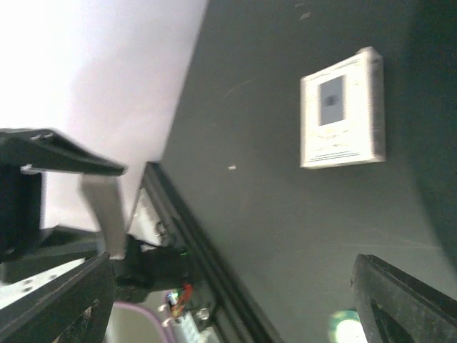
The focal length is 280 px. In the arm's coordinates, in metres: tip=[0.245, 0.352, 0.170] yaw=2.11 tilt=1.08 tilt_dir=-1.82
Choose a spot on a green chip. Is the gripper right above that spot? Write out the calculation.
Green chip: pixel (346, 325)
Going straight down, the gripper lands at: (423, 252)
Offset right in the image ≈ -0.045 m
Offset up in the image ≈ -0.051 m
Image right, in the arm's axes = (cos(yaw), sin(yaw)) = (cos(2.11), sin(2.11)) = (-0.513, 0.858)
Image up, in the arm's axes = (-sin(yaw), cos(yaw)) = (-0.858, -0.513)
Move = offset right * image right + offset up * image up = -0.045 * (-0.513, 0.858) + (-0.051) * (-0.858, -0.513) = (0.067, -0.012) m
Target = tip + move = (0.245, 0.352) + (0.067, -0.012) = (0.312, 0.340) m
Length of the move = sqrt(0.067^2 + (-0.012)^2) = 0.068 m
Lined up (within 0.02 m)? 0.068 >= 0.02, so no
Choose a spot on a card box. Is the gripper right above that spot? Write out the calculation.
Card box: pixel (343, 118)
Going straight down, the gripper lands at: (423, 252)
Offset right in the image ≈ -0.038 m
Offset up in the image ≈ 0.106 m
Image right, in the arm's axes = (cos(yaw), sin(yaw)) = (cos(2.11), sin(2.11)) = (-0.513, 0.858)
Image up, in the arm's axes = (-sin(yaw), cos(yaw)) = (-0.858, -0.513)
Move = offset right * image right + offset up * image up = -0.038 * (-0.513, 0.858) + 0.106 * (-0.858, -0.513) = (-0.071, -0.087) m
Target = tip + move = (0.245, 0.352) + (-0.071, -0.087) = (0.174, 0.265) m
Length of the move = sqrt((-0.071)^2 + (-0.087)^2) = 0.112 m
Lined up (within 0.02 m)? 0.112 >= 0.02, so no
